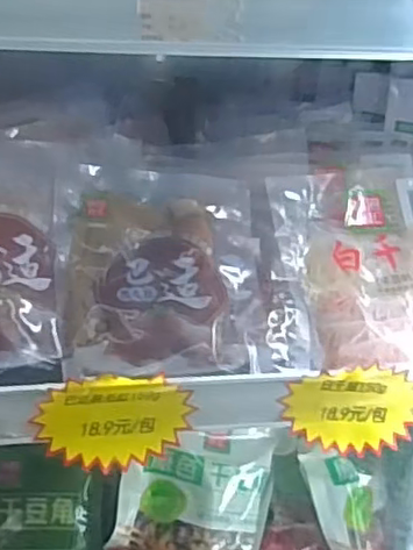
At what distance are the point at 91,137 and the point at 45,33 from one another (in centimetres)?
19.9

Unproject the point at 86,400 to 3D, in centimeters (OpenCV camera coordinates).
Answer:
(-7.2, 7.4, 42.1)

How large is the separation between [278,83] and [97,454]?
601 millimetres

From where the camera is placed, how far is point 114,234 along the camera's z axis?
495mm

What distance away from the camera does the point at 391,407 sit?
479 millimetres

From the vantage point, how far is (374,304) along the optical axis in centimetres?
51.1

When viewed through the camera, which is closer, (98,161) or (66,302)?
(66,302)

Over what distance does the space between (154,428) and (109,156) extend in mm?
218

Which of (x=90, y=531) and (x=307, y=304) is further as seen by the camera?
(x=90, y=531)

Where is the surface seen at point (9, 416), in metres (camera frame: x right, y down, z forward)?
(-0.116, 0.083, 0.414)

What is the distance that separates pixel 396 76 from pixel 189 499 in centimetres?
43.3

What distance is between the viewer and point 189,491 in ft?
2.025

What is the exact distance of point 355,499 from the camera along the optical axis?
62.7 centimetres

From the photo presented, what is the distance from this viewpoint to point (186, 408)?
0.443m

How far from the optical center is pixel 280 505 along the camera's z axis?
2.266 ft

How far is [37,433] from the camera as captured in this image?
16.62 inches

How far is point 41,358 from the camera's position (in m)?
0.442

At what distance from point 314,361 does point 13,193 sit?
23.7cm

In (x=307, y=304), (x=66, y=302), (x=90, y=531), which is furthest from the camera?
(x=90, y=531)

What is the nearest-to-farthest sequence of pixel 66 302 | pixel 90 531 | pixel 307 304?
pixel 66 302, pixel 307 304, pixel 90 531

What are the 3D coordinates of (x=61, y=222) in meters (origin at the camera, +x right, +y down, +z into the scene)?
(-0.103, -0.037, 0.486)

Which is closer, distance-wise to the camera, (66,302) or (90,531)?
(66,302)

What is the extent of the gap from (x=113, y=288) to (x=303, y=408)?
14.5cm
